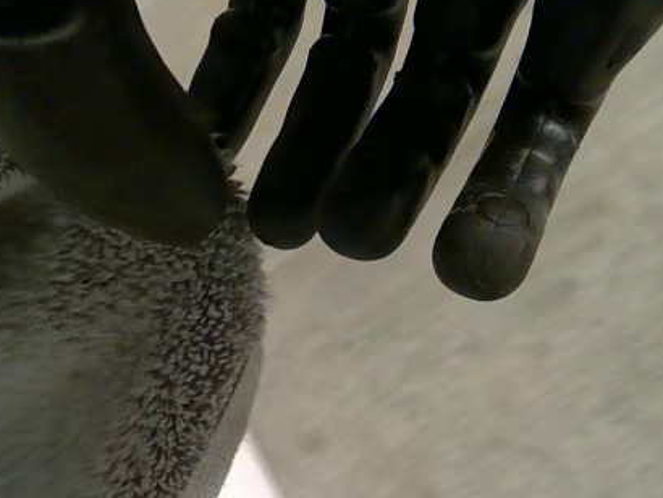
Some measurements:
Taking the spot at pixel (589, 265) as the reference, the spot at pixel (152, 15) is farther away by 0.22 m.
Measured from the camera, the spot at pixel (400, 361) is 0.72 m away.
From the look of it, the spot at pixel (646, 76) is 0.66 m from the camera.
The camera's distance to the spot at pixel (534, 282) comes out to 0.68 m.
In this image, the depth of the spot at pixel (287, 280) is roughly 0.77 m.
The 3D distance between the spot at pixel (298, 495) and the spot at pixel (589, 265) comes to 0.41 m.
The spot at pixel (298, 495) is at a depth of 0.74 m.
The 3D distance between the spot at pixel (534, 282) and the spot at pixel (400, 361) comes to 0.17 m.
